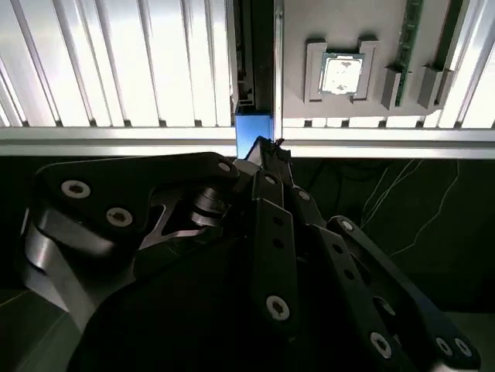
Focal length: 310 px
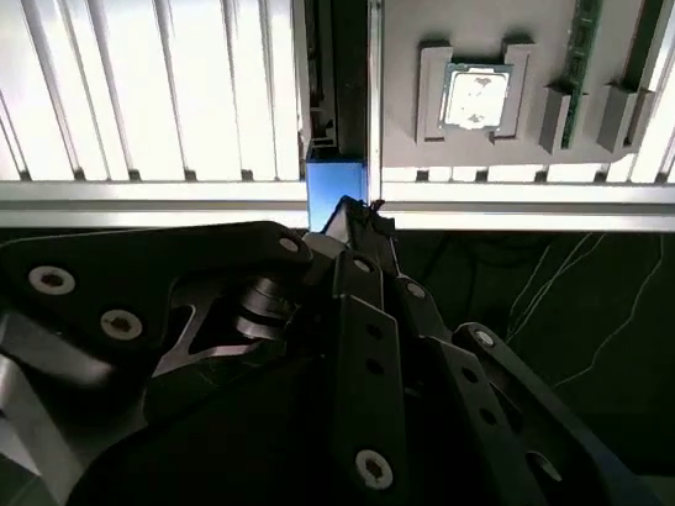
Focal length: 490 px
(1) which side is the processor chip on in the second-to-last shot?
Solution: Right
